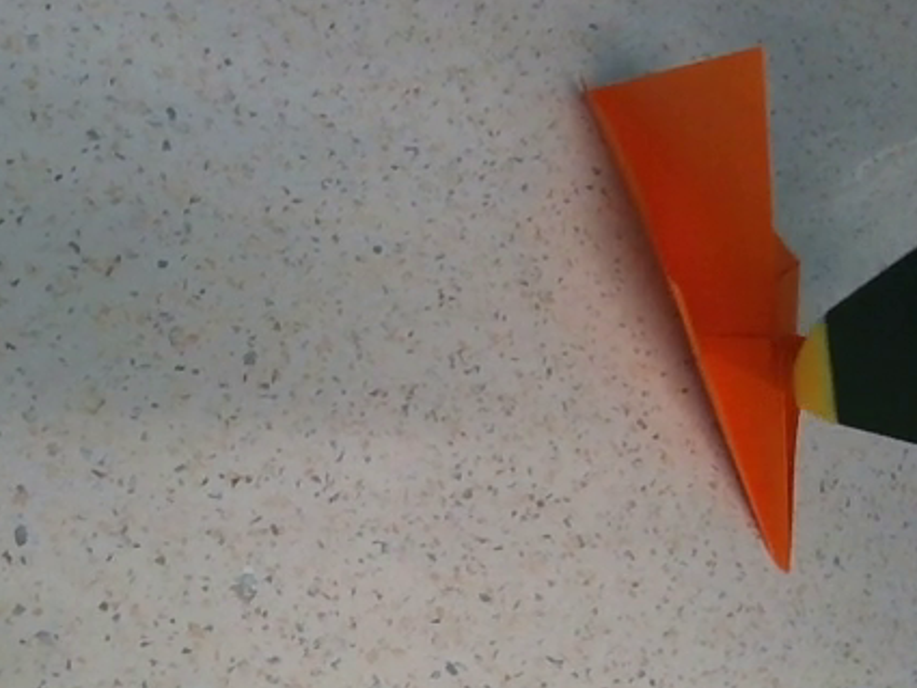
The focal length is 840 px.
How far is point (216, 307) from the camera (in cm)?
26.3
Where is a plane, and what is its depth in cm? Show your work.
Position in the image: (715, 227)
Edges: (673, 69), (791, 562)
Size in the image = sqrt((791 - 673)^2 + (562 - 69)^2) = 507 px
Actual size: about 19.8 cm
Depth = focal length * actual size / size in the image = 840 * 19.8 / 507 = 32.8 cm
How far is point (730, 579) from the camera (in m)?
0.327
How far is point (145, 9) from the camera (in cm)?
27.3
